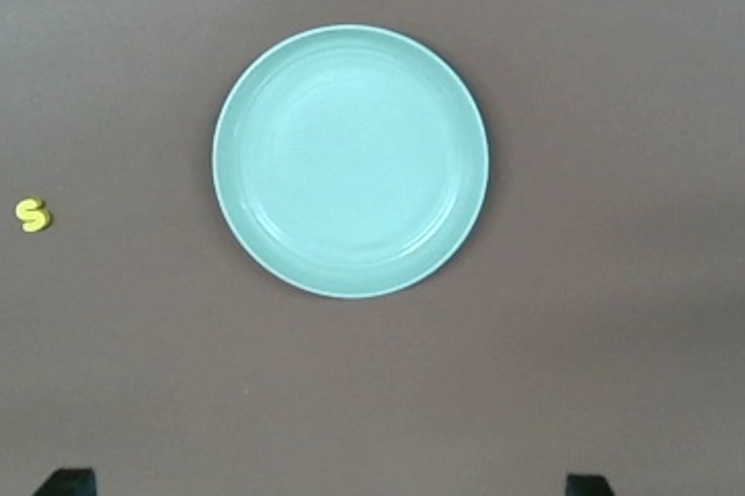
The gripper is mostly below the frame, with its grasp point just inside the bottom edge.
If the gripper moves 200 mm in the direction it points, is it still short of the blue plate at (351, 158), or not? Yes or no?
Yes
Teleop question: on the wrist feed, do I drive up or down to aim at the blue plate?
Up
